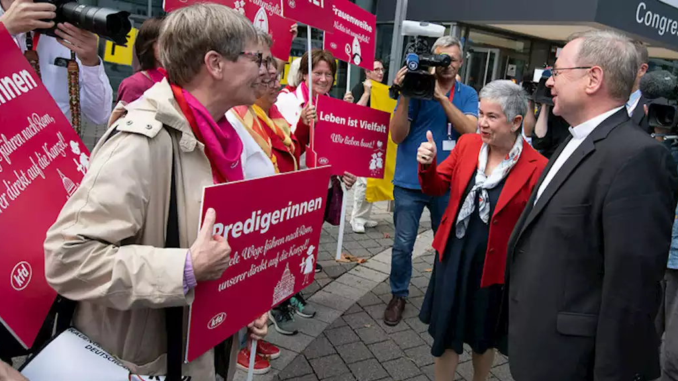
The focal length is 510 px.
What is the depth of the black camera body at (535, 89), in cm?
366.4
